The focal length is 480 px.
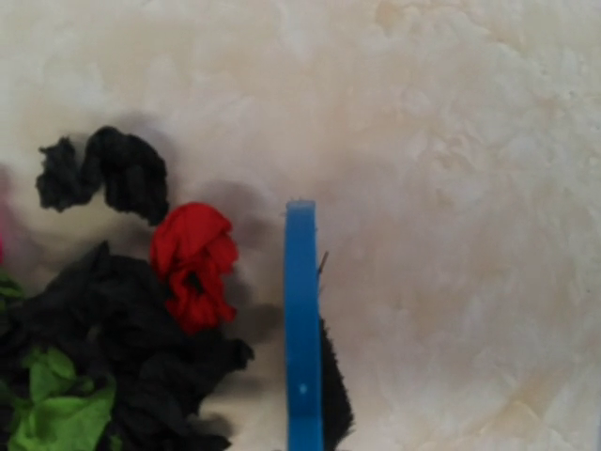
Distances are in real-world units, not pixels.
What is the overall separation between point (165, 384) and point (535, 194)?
0.675 ft

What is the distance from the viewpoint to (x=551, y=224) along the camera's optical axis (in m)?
0.24

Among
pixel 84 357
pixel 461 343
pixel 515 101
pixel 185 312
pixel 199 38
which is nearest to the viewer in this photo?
pixel 84 357

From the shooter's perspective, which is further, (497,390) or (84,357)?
(497,390)

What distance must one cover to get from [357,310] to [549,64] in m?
0.19

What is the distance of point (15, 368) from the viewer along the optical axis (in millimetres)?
127

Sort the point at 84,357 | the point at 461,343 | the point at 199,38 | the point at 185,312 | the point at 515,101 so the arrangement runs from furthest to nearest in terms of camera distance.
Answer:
the point at 515,101 > the point at 461,343 > the point at 199,38 > the point at 185,312 > the point at 84,357

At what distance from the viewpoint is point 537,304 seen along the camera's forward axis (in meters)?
0.23

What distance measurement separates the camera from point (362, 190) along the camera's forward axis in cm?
20.0

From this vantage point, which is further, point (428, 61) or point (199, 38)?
point (428, 61)

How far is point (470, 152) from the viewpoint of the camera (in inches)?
8.86

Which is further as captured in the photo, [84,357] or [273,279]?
[273,279]

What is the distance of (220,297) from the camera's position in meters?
0.16

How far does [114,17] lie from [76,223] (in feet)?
0.26

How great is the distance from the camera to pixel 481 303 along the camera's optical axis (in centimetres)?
21.8

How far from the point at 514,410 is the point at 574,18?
9.75 inches

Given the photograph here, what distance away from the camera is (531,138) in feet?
0.80

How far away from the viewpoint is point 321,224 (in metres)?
0.19

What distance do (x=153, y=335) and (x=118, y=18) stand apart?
119 mm

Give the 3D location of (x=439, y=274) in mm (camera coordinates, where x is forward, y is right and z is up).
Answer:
(210, 64, -22)

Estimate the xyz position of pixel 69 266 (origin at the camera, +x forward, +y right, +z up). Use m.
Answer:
(0.140, -0.070, -0.013)

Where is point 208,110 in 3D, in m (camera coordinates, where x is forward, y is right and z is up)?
(0.179, -0.034, 0.044)
